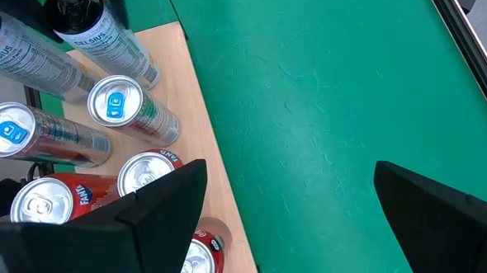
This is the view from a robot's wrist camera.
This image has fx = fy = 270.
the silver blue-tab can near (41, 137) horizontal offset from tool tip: left: 9.0 inches
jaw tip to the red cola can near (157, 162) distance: 7.3 inches
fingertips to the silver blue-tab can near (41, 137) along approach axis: 5.5 inches
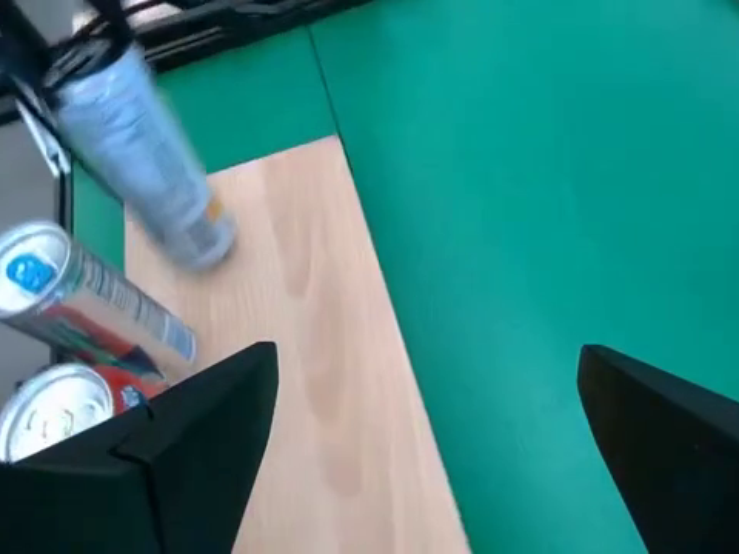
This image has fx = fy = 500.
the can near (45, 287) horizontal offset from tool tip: left: 6.8 inches
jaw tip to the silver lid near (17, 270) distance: 9.2 inches
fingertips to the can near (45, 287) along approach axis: 5.0 inches
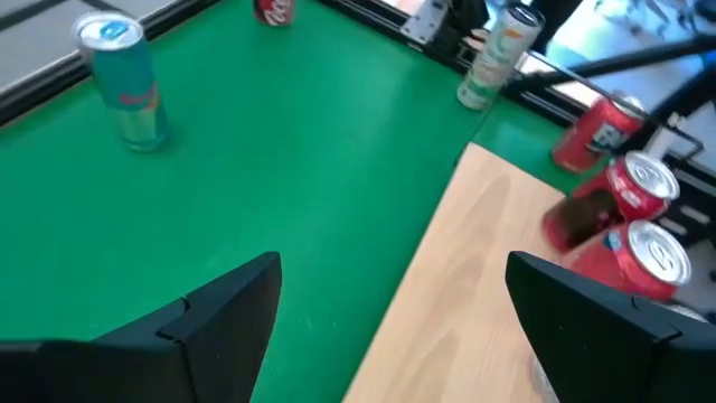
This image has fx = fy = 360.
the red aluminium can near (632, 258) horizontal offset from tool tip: right: 7.9 inches
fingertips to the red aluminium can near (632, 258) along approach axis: 6.0 inches
